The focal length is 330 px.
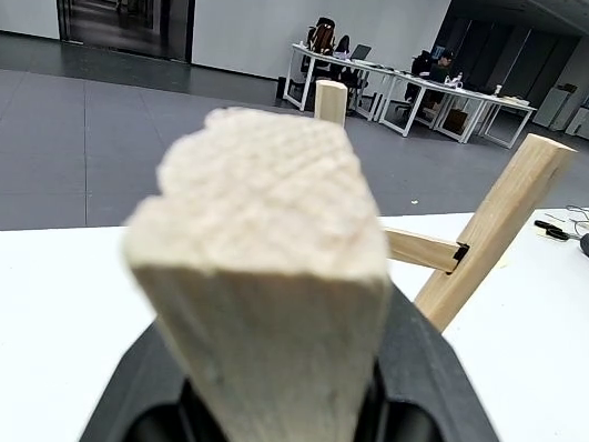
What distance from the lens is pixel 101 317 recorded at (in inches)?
12.06

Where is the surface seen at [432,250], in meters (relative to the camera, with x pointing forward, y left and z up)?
(0.187, -0.079, -0.017)

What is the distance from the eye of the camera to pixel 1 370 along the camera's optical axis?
24.8cm

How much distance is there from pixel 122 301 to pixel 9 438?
13.2cm

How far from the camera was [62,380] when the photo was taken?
0.251 m

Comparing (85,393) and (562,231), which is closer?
(85,393)

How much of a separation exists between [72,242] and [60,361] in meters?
0.160

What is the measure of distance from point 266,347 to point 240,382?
10 mm

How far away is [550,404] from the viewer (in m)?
0.320

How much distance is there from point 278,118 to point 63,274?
0.362 m

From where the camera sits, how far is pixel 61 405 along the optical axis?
0.773ft

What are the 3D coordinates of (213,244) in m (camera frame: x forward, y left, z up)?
(0.042, 0.010, -0.003)

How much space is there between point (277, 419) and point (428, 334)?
0.105ft

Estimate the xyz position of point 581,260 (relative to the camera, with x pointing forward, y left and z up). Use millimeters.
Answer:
(655, -584, -80)

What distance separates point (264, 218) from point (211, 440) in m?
0.046

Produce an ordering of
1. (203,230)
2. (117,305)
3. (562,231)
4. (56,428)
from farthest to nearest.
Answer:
(562,231), (117,305), (56,428), (203,230)

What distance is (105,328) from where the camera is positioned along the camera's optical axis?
0.298 m

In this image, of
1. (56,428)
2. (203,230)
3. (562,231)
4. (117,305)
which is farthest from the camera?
(562,231)

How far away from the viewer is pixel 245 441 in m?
0.063

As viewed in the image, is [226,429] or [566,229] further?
[566,229]

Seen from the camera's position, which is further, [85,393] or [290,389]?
[85,393]

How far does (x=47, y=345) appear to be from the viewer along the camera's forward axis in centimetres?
27.2

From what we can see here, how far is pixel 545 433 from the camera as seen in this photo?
0.288 m
